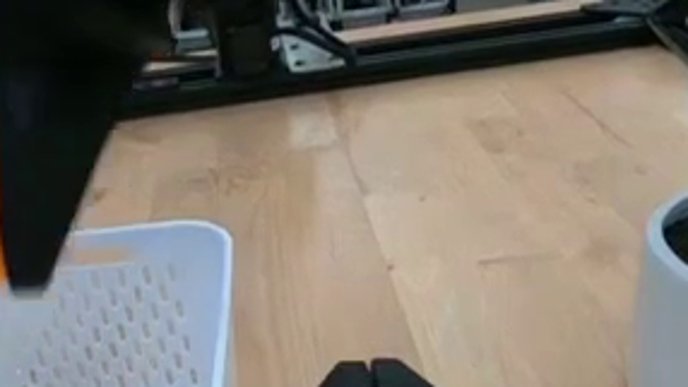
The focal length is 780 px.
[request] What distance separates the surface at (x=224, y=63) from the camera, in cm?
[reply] Depth: 68.0 cm.
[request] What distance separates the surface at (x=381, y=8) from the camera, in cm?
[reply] Depth: 229.9 cm.
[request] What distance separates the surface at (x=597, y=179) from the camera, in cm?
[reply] Depth: 48.7 cm.
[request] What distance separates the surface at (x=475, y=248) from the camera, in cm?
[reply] Depth: 42.7 cm.
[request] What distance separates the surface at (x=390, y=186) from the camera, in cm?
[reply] Depth: 50.5 cm.
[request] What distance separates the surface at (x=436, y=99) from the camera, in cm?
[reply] Depth: 63.4 cm.
